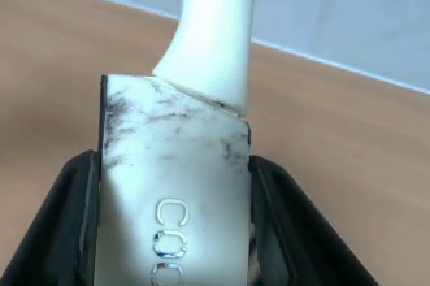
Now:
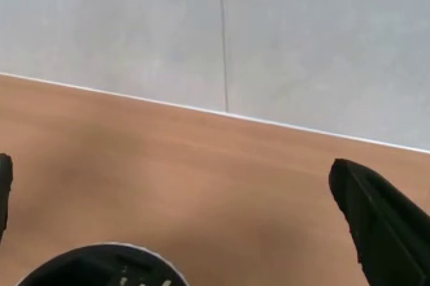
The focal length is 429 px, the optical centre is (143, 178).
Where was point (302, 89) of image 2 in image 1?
[411, 36]
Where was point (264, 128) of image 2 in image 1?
[351, 77]
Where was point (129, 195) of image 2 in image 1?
hidden
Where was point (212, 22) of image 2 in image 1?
out of view
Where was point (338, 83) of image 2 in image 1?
out of view
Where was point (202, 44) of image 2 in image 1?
out of view
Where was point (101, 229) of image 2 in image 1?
hidden
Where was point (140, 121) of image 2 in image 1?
hidden
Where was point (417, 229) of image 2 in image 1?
on the gripper
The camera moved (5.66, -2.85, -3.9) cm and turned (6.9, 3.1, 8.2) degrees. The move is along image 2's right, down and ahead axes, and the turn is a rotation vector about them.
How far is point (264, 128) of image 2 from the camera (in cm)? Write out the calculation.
Match in image 1: (351, 77)
Lens distortion: small
With the camera's turn undone = (351, 77) rotated by (-6.9, -3.1, -8.2) degrees = (307, 106)
Parallax in x = 307 - 264 = 43 px
Pixels from centre = 307 - 143 = 164 px
Depth = (focal length * move right - pixels from centre * move ahead) / parallax = (429 * 5.66 - 164 * (-3.9)) / 43 = (2428.14 - (-639.6)) / 43 = 3067.74 / 43 = 71.3 cm
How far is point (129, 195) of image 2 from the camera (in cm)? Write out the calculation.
Match in image 1: hidden, so can't triangulate
Estimated depth: about 65.1 cm
